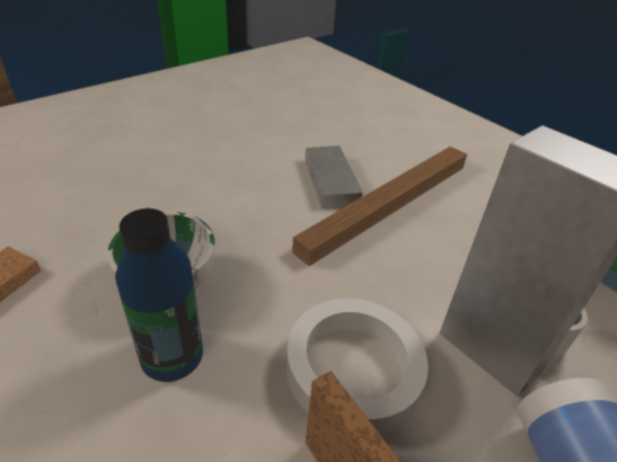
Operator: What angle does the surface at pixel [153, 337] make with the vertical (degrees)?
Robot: 0
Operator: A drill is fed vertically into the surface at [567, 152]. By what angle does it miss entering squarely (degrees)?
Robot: 0
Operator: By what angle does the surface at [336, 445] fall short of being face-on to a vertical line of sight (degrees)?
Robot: 90
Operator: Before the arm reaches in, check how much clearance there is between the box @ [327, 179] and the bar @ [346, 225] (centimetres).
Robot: 0.6
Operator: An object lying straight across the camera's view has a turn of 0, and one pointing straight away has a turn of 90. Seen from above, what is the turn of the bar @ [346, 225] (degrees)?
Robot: 44
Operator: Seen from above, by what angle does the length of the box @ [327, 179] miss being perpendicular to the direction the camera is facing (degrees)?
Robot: 79
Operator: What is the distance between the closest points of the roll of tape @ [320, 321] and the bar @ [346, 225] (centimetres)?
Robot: 6.4
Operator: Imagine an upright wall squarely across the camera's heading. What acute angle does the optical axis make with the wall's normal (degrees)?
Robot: 41
